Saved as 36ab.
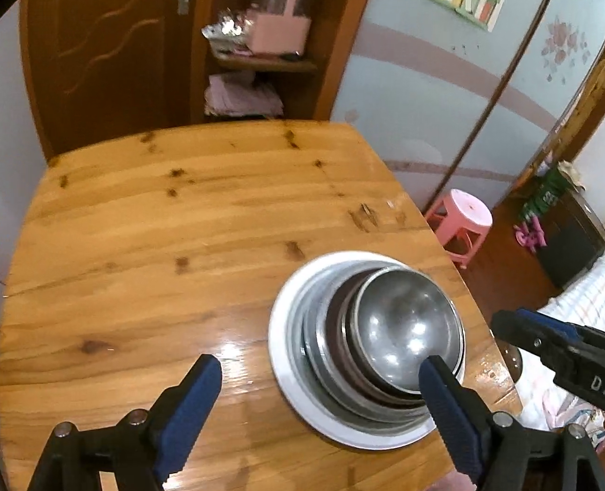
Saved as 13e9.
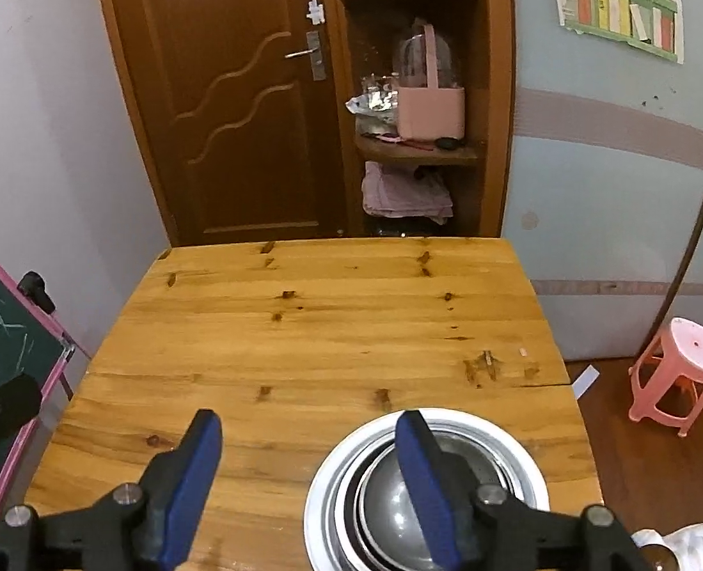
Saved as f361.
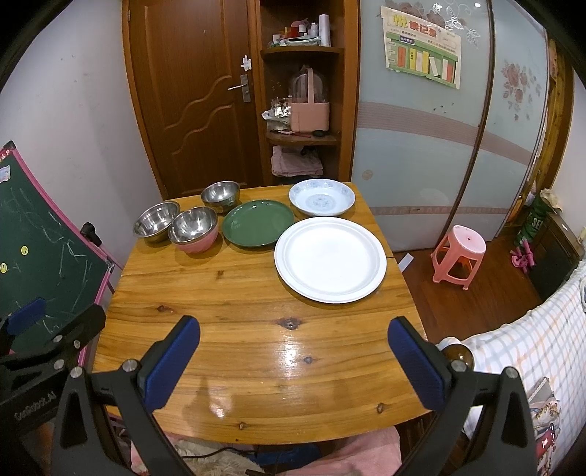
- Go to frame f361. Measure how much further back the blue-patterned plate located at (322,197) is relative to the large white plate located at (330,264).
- by 16.0 centimeters
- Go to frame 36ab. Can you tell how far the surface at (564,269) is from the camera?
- Roughly 144.8 centimeters.
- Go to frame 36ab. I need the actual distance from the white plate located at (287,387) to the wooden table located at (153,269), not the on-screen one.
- Around 20.4 centimeters.
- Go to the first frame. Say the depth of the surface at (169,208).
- It's roughly 37.2 centimeters from the lens.
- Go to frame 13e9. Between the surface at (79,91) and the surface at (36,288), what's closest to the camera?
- The surface at (36,288).
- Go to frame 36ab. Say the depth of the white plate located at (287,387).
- Looks like 23.8 centimeters.
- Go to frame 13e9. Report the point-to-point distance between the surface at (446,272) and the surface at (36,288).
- Best guess: 79.9 centimeters.
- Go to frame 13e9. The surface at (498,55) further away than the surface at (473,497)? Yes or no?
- yes
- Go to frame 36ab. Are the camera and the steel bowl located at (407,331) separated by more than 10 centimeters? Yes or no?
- yes
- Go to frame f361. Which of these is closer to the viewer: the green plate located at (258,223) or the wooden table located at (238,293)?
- I'd say the wooden table.
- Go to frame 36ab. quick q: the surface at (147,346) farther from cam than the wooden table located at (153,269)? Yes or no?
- no
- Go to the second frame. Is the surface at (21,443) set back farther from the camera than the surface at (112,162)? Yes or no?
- no
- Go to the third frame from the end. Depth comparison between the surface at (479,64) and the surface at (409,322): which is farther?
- The surface at (479,64) lies farther out.
